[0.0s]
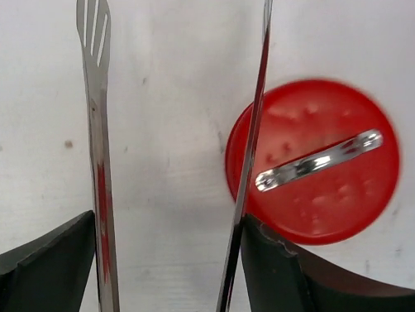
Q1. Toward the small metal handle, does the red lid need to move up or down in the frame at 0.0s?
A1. Up.

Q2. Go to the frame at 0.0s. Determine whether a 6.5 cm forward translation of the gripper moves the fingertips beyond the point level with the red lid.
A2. Yes.

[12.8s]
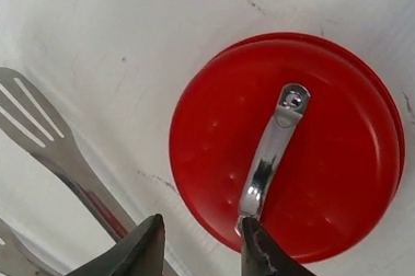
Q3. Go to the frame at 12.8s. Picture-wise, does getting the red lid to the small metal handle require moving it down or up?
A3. Up.

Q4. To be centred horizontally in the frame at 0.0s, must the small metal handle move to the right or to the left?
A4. Left.

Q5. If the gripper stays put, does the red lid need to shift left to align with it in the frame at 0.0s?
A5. Yes.

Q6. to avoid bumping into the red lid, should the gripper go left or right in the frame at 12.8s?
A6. Left.

